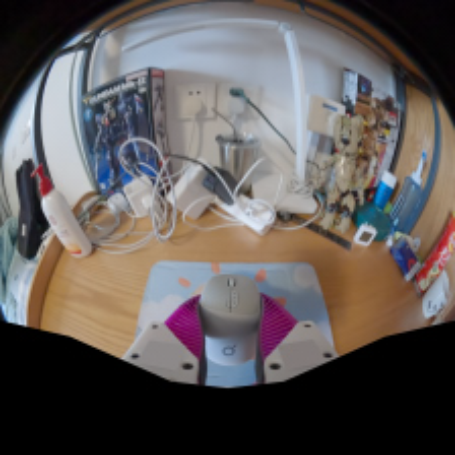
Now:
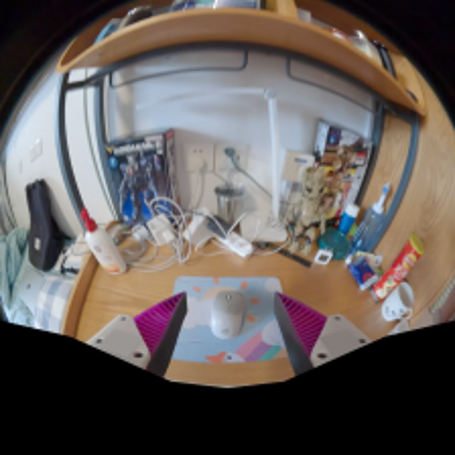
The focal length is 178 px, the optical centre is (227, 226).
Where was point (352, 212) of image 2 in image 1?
[390, 181]
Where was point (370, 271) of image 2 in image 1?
[413, 256]
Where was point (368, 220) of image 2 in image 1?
[406, 193]
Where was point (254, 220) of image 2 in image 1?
[271, 185]
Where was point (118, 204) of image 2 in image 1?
[94, 168]
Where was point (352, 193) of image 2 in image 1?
[386, 160]
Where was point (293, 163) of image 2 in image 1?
[321, 109]
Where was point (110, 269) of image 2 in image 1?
[71, 249]
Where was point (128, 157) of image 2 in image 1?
[105, 104]
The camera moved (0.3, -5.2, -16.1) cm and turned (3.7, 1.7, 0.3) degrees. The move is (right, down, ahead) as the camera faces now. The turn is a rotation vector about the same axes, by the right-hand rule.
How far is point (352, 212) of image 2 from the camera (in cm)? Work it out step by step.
Same point in image 1: (390, 181)
Lens distortion: too large to triangulate
Depth by eye ~ 47.1 cm
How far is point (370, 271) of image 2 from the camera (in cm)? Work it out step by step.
Same point in image 1: (413, 256)
Lens distortion: too large to triangulate
Depth by eye ~ 39.5 cm
